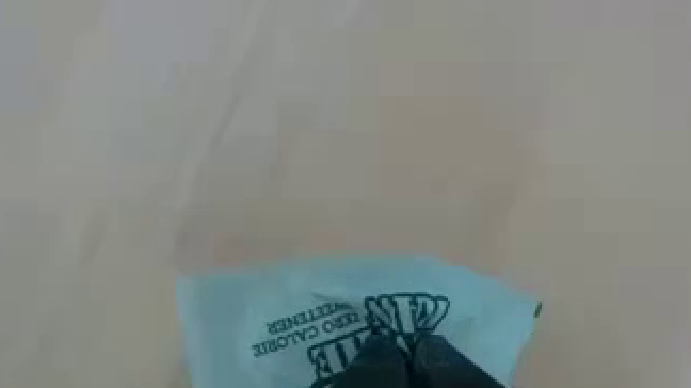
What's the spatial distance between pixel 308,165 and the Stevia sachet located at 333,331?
4.2 centimeters
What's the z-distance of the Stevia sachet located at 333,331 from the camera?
11.3 centimeters
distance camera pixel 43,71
13.6 centimeters
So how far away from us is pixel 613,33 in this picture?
15.9 centimeters
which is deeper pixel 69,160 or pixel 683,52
pixel 683,52
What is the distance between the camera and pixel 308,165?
14.3 centimeters
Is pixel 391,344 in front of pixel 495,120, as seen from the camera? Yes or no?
yes
